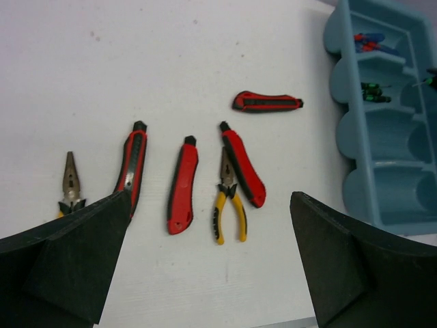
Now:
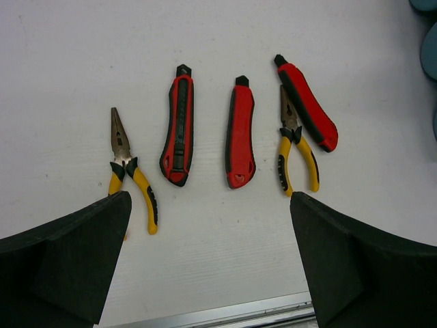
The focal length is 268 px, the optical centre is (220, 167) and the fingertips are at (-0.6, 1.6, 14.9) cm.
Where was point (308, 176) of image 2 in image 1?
[238, 228]
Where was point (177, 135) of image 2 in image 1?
[126, 182]
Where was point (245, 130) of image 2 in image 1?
[188, 183]
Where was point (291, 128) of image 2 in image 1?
[227, 185]
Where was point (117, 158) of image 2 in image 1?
[66, 199]
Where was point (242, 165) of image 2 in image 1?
[181, 214]
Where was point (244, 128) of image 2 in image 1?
[187, 181]
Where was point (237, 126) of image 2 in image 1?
[181, 178]
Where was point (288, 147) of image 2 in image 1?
[223, 201]
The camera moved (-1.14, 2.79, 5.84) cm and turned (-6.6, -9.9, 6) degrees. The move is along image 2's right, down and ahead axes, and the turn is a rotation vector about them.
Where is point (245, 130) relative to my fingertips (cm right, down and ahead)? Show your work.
In image 1: (188, 183)
Lens distortion: small
Corrected for the turn = (188, 183) rotated by (6.6, 9.9, -6) degrees = (235, 153)
Parallax in y = 153 - 130 = 23 px
Pixels from centre = 153 - 167 = -14 px
Depth = (focal length × move down - pixels from centre × move ahead) / parallax = (268 × 2.79 - (-14) × 5.84) / 23 = (747.72 - (-81.76)) / 23 = 829.48 / 23 = 36.1 cm
Right of the camera = (x - centre x) × depth / focal length = (245 - 220) × 36.1 / 268 = 3.4 cm
Down from the camera = (y - centre y) × depth / focal length = (130 - 167) × 36.1 / 268 = -5.0 cm
Offset = (right, down, depth) - fingertips = (3.4, -5.0, 36.1) - (-0.6, 1.6, 14.9) = (4.0, -6.6, 21.2) cm
If I closed now, would that point be between the fingertips? no
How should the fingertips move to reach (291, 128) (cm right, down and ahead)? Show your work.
In image 1: (227, 185)
Lens distortion: small
Corrected for the turn = (227, 185) rotated by (6.6, 9.9, -6) degrees = (274, 151)
Parallax in y = 151 - 128 = 23 px
Pixels from centre = 151 - 167 = -16 px
Depth = (focal length × move down - pixels from centre × move ahead) / parallax = (268 × 2.79 - (-16) × 5.84) / 23 = (747.72 - (-93.44)) / 23 = 841.16 / 23 = 36.6 cm
Right of the camera = (x - centre x) × depth / focal length = (291 - 220) × 36.6 / 268 = 9.7 cm
Down from the camera = (y - centre y) × depth / focal length = (128 - 167) × 36.6 / 268 = -5.3 cm
Offset = (right, down, depth) - fingertips = (9.7, -5.3, 36.6) - (-0.6, 1.6, 14.9) = (10.3, -6.9, 21.7) cm
If I closed now, would that point be between the fingertips? no
